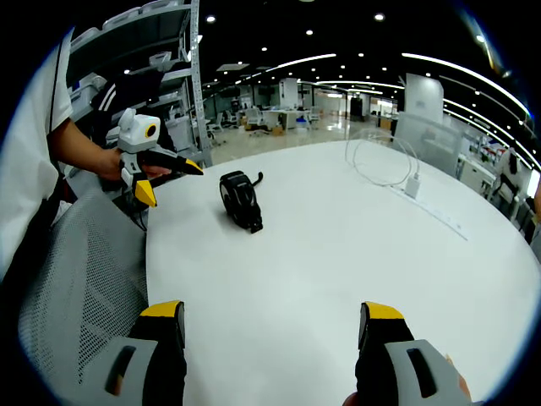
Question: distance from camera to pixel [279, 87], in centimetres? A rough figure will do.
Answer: Roughly 480 centimetres from the viewpoint.

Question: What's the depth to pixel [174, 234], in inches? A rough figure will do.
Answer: Its depth is about 12 inches.

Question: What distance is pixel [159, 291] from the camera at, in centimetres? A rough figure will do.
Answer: Looks like 20 centimetres.

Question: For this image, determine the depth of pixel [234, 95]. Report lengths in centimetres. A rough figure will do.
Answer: About 469 centimetres.

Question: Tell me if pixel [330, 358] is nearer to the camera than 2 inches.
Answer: no

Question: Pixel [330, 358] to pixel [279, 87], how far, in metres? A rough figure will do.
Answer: Estimated: 6.36 metres.

